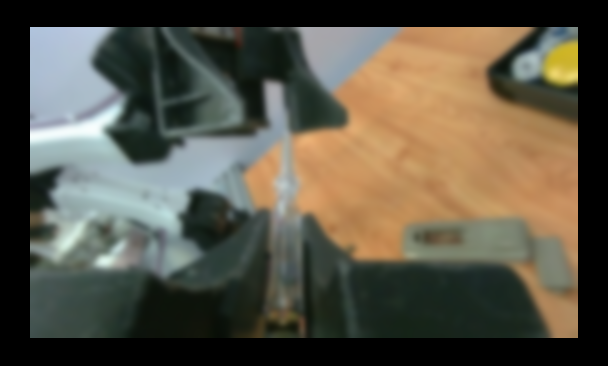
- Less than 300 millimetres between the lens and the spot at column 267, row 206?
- Nope
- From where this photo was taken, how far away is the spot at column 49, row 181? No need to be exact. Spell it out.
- Four hundred twenty-six millimetres
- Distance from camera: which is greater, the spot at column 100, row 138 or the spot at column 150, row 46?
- The spot at column 100, row 138
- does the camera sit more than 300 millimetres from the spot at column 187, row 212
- Yep
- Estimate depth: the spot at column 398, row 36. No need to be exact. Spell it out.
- Seven hundred eighteen millimetres
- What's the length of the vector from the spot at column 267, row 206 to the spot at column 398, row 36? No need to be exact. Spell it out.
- Five hundred four millimetres
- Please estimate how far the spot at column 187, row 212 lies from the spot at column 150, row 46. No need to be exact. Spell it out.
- Two hundred seventy-eight millimetres
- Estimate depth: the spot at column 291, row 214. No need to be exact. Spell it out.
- One hundred thirty-six millimetres
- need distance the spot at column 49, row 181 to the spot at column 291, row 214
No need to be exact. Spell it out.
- Four hundred sixty-three millimetres
